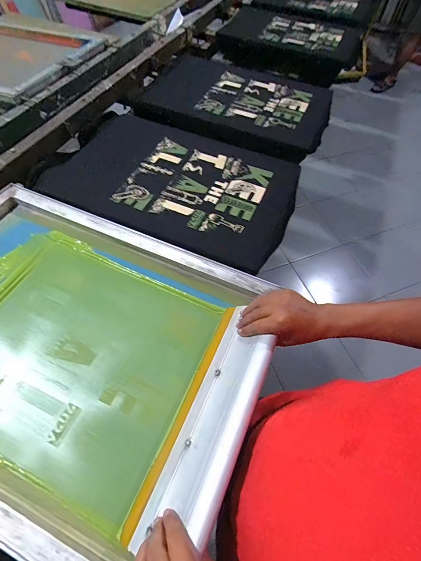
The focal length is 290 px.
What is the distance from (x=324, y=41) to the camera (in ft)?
4.231

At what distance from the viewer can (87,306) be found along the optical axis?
1.873ft

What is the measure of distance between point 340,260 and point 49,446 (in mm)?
1815

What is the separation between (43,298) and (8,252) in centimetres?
15.8

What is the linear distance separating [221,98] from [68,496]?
113.1 cm

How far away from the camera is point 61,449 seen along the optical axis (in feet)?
1.460

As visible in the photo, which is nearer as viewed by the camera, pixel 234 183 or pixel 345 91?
pixel 234 183

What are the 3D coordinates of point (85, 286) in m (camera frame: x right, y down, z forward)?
(-0.257, 0.013, 0.595)

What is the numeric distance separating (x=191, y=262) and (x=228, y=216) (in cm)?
18.3

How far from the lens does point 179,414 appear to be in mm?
443

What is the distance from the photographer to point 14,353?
51.6 cm

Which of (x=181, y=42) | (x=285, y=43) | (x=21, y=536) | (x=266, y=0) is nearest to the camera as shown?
(x=21, y=536)

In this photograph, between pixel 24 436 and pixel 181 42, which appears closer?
pixel 24 436

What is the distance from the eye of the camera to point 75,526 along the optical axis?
15.78 inches

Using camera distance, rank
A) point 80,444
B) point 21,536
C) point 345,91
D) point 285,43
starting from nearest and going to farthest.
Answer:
1. point 21,536
2. point 80,444
3. point 285,43
4. point 345,91

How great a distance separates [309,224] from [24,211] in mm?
1657

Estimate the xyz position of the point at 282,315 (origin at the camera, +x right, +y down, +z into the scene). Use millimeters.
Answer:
(103, 50, 408)

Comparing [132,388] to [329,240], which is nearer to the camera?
[132,388]

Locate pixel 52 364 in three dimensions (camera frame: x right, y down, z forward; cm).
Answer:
(-27.8, 14.7, 51.1)

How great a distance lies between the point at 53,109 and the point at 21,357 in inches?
31.75

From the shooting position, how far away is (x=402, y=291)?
5.737 feet

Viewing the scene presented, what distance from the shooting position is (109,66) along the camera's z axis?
1090 millimetres

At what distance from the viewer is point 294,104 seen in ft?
3.276
